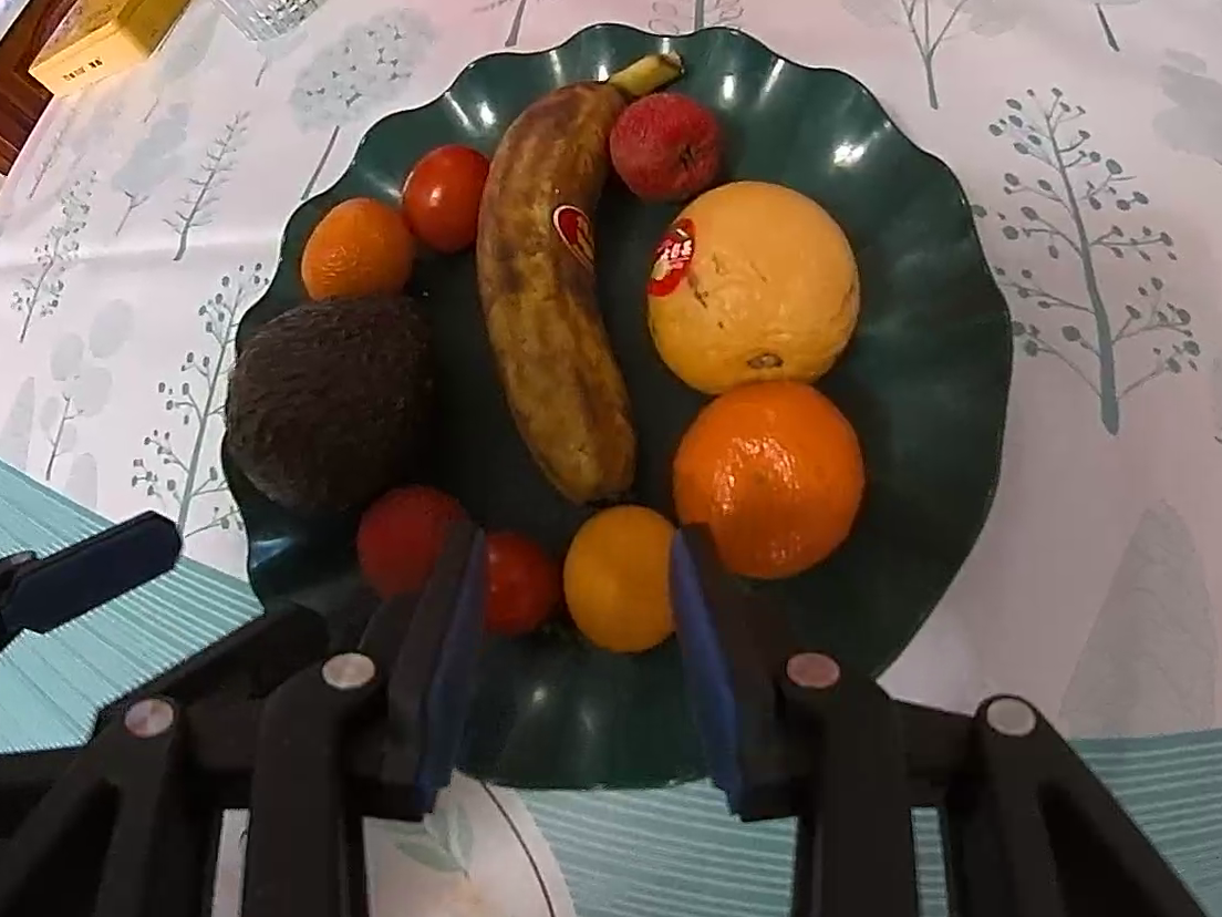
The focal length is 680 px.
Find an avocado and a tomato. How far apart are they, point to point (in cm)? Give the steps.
Avocado: pixel (331, 385), depth ≈ 16.6 cm
Tomato: pixel (442, 191), depth ≈ 21.2 cm
Gap in the image plane ≈ 6.5 cm
Depth gap = 21.2 − 16.6 = 4.6 cm
Total distance = √(gap in the image plane² + depth gap²) = √(6.5² + 4.6²) = 8.0 cm
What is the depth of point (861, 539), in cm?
15.2
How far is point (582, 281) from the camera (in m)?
0.18
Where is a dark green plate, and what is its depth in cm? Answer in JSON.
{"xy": [565, 715], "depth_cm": 15.8}
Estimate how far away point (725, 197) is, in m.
0.16
